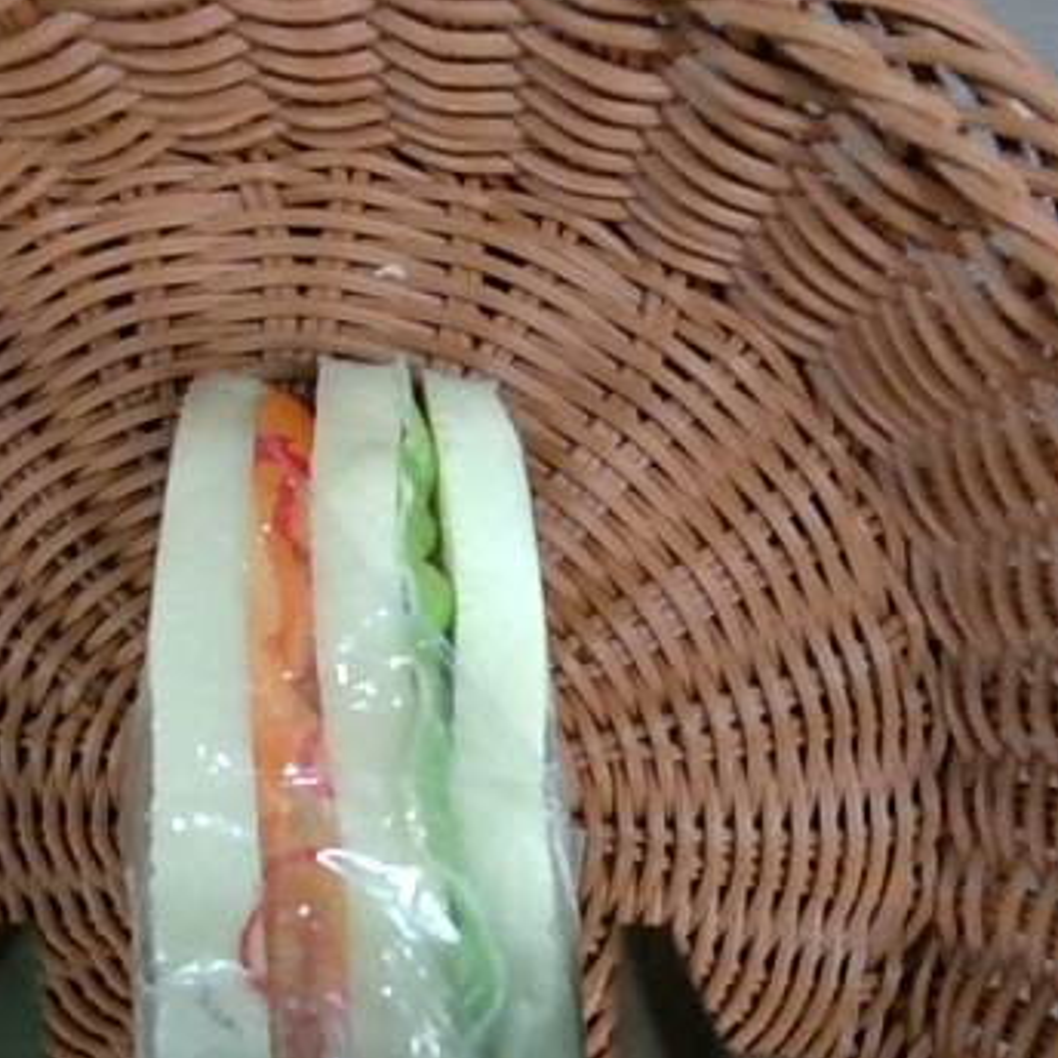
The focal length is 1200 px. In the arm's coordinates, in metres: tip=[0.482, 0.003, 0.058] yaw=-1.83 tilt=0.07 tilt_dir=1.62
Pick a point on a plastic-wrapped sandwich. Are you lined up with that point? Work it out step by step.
Plastic-wrapped sandwich: pixel (358, 844)
Going straight down, the gripper lands at: (335, 963)
Offset right in the picture ≈ 0.007 m
Offset up in the picture ≈ 0.028 m
Picture right, in the arm's axes = (cos(yaw), sin(yaw)) = (cos(-1.83), sin(-1.83)) = (-0.256, -0.967)
Picture up, in the arm's axes = (-sin(yaw), cos(yaw)) = (0.967, -0.256)
Move = offset right * picture right + offset up * picture up = 0.007 * (-0.256, -0.967) + 0.028 * (0.967, -0.256) = (0.025, -0.014) m
New position = tip + move = (0.482, 0.003) + (0.025, -0.014) = (0.507, -0.011) m
Distance to move = sqrt(0.025^2 + (-0.014)^2) = 0.029 m
Lined up (within 0.02 m)? 0.029 >= 0.02, so no
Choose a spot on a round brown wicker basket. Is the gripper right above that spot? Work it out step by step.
Round brown wicker basket: pixel (819, 447)
Going straight down, the gripper lands at: (335, 963)
Offset right in the picture ≈ 0.073 m
Offset up in the picture ≈ 0.067 m
Picture right, in the arm's axes = (cos(yaw), sin(yaw)) = (cos(-1.83), sin(-1.83)) = (-0.256, -0.967)
Picture up, in the arm's axes = (-sin(yaw), cos(yaw)) = (0.967, -0.256)
Move = offset right * picture right + offset up * picture up = 0.073 * (-0.256, -0.967) + 0.067 * (0.967, -0.256) = (0.046, -0.088) m
New position = tip + move = (0.482, 0.003) + (0.046, -0.088) = (0.528, -0.085) m
Distance to move = sqrt(0.046^2 + (-0.088)^2) = 0.099 m
Lined up (within 0.02 m)? 0.099 >= 0.02, so no
